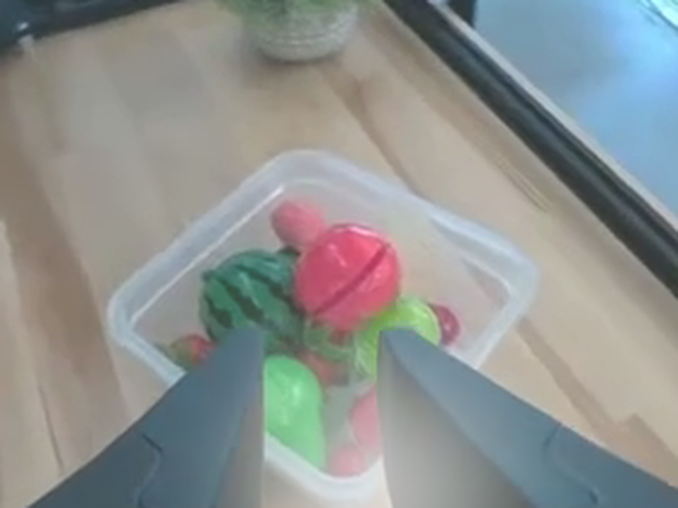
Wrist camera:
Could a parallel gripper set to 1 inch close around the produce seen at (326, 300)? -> No
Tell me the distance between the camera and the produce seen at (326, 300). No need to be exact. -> Approx. 16 inches
